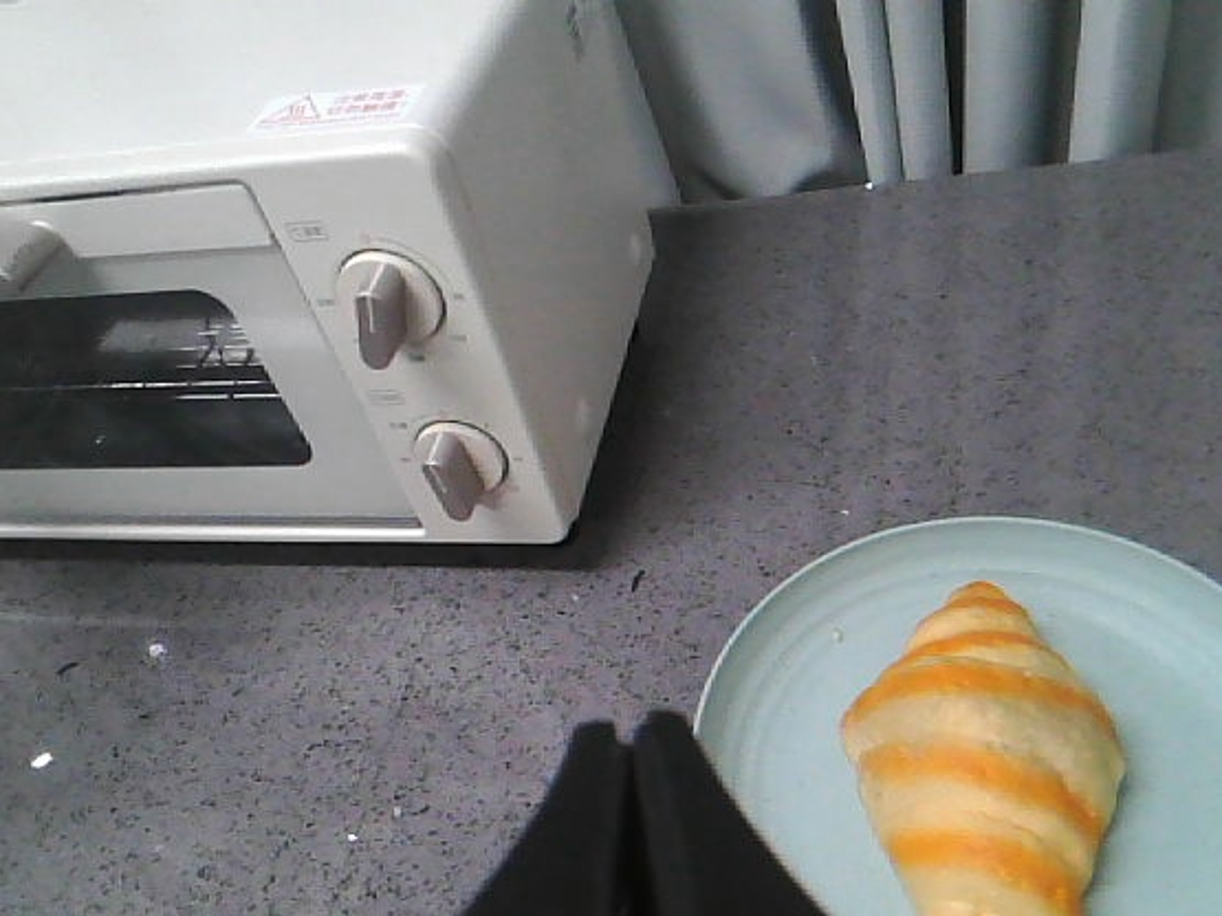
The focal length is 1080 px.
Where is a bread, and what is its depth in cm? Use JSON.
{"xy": [983, 749], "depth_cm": 32.3}
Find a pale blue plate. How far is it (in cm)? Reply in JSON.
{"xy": [1214, 897], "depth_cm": 32.3}
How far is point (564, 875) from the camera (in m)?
0.08
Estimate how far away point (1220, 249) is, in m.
0.53
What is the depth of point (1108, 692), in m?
0.38
